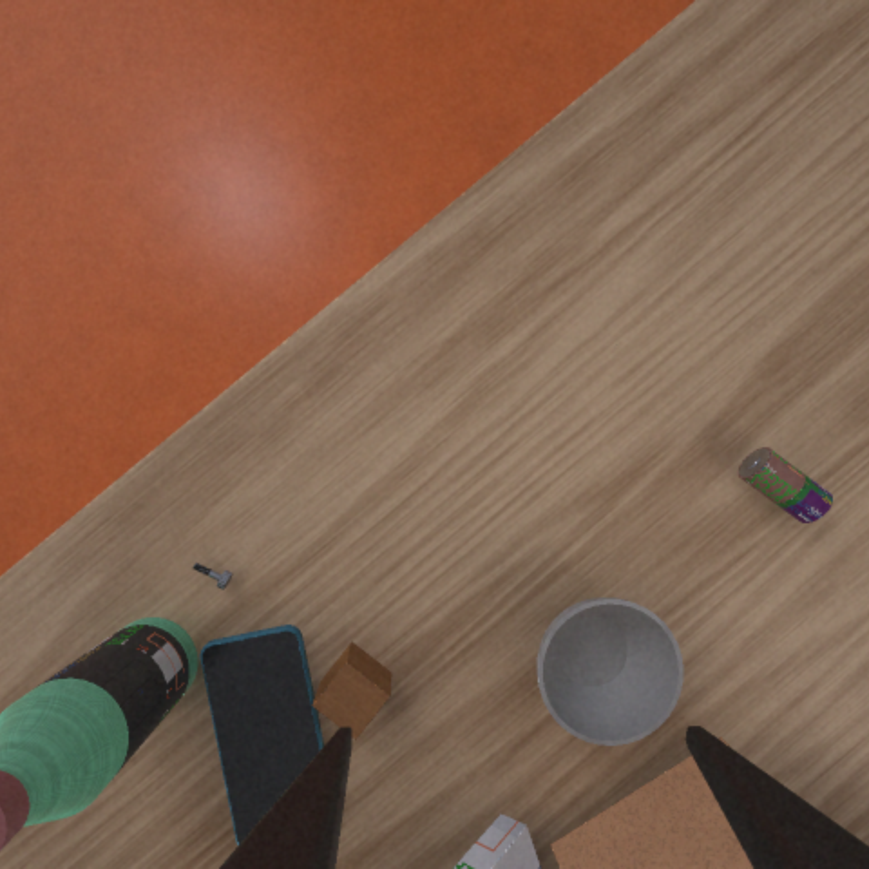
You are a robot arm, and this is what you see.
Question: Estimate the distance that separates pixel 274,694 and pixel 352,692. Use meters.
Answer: about 0.061 meters

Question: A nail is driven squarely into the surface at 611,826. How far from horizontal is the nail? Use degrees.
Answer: about 18 degrees

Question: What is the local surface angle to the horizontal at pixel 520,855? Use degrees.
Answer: about 40 degrees

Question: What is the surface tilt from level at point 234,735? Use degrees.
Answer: about 0 degrees

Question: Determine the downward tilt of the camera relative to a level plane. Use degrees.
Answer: about 87 degrees

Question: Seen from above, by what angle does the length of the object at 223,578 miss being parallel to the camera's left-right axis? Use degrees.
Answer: about 26 degrees

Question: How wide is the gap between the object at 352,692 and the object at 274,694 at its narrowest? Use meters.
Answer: about 0.005 meters

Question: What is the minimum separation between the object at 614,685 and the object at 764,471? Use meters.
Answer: about 0.109 meters

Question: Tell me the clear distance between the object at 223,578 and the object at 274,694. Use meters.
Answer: about 0.032 meters

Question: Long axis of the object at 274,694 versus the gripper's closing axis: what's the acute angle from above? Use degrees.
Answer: about 80 degrees

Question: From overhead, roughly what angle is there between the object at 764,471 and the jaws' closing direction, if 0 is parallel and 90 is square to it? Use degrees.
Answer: about 37 degrees

